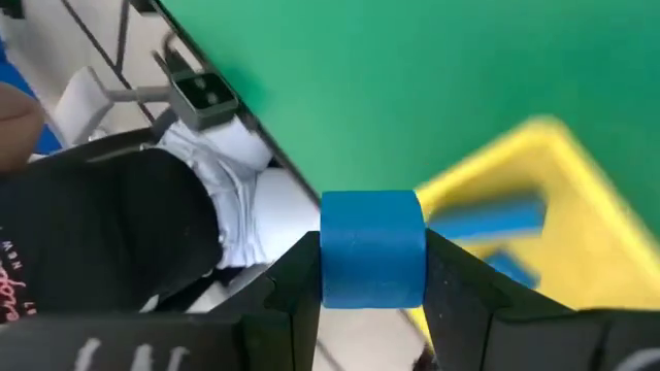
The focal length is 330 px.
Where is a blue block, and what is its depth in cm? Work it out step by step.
Position in the image: (372, 299)
Edge pixels: (373, 191), (373, 307)
Size in the image = 307 - 191 = 116 px
Physical size ~ 3.3 cm
Depth = focal length * physical size / size in the image = 330 * 3.3 / 116 = 9.4 cm
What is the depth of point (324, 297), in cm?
9.2
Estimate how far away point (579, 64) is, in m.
0.16
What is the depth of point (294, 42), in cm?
25.1
